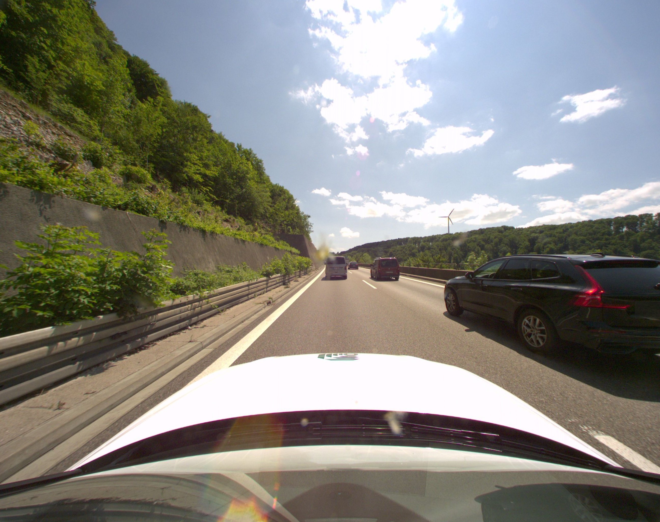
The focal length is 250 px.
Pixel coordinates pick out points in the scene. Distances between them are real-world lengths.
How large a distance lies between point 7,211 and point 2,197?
243 millimetres

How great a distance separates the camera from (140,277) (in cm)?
386

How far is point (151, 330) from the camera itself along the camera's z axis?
428cm

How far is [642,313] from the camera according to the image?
2.88 m

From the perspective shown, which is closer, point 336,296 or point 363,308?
point 363,308

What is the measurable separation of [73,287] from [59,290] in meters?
0.19

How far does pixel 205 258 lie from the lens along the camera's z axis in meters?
9.71

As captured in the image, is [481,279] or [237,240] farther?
[237,240]

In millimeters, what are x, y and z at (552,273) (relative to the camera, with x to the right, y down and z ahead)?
(3420, 218, 3881)

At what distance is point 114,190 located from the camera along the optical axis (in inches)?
289

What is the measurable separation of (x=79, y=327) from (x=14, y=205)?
298 centimetres

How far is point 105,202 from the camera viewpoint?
5.96m

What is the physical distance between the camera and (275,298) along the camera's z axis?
33.0ft

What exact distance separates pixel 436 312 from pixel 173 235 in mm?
8709

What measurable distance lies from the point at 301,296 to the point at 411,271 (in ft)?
54.5

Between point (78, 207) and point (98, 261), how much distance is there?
9.40 ft

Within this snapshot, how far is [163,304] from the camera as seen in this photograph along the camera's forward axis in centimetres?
426

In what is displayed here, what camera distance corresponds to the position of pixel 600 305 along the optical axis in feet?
10.2

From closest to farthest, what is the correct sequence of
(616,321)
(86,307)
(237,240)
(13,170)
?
1. (616,321)
2. (86,307)
3. (13,170)
4. (237,240)

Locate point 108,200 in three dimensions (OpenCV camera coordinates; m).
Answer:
(-5.50, -1.42, 6.01)

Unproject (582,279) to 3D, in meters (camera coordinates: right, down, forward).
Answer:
(3.47, 0.28, 3.45)

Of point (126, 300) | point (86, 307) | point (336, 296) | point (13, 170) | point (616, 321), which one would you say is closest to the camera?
point (616, 321)

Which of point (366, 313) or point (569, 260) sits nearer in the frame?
point (569, 260)
